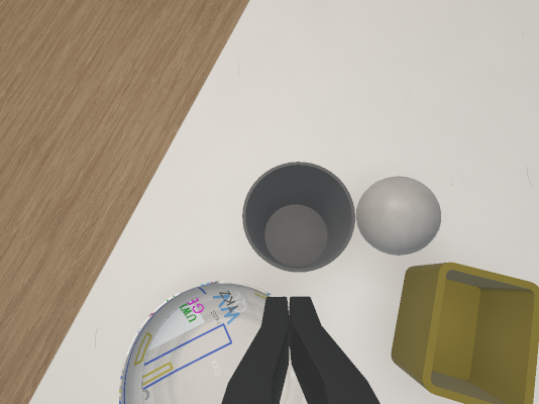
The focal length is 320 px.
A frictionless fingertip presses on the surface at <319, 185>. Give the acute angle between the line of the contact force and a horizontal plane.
2 degrees
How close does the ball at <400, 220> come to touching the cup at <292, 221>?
1.8 centimeters
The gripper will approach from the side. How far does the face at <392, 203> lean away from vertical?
66 degrees
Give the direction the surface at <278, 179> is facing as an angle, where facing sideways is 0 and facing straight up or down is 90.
1 degree
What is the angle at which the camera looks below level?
76 degrees
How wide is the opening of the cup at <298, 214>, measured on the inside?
7.0 centimeters
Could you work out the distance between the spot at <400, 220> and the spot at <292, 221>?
10.2 centimeters
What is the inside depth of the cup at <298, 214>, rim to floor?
9.8 centimeters
